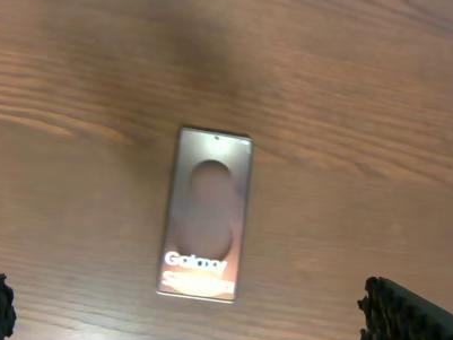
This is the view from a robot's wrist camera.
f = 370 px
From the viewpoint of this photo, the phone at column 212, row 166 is 38 cm away.
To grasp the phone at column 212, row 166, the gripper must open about 8 cm.
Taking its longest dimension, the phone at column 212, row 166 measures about 16 cm.
